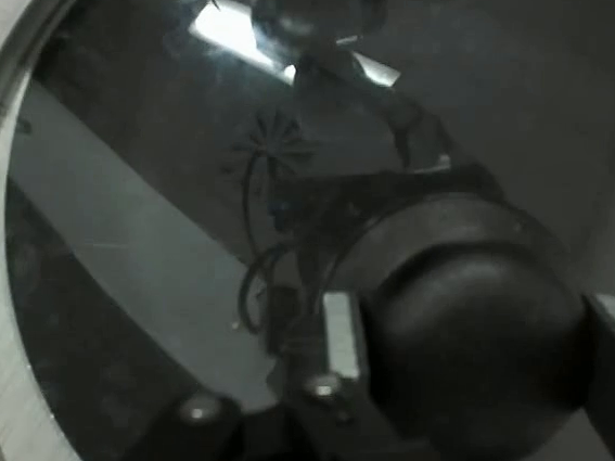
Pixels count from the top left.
Of the spot at column 270, row 114 and the spot at column 417, row 446, the one nearer the lens is the spot at column 417, row 446.
The spot at column 114, row 457 and the spot at column 270, row 114 sit about 10.4 cm from each other.
As the crow flies, the spot at column 175, row 431 to the spot at column 360, row 191 is 11.4 cm.
Measured from the camera, the spot at column 360, row 191 is 21.3 cm away.
The depth at the spot at column 175, row 431 is 11.1 cm.
